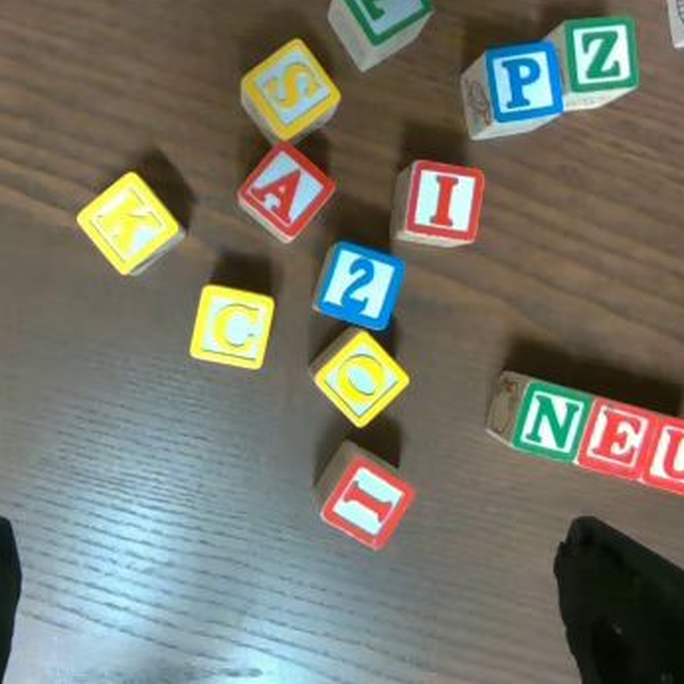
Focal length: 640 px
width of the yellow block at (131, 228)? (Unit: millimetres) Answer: It measures about 30 millimetres.
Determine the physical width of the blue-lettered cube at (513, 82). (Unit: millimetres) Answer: Around 39 millimetres, I'd say.
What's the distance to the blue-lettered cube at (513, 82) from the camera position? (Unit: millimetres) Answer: Around 259 millimetres.
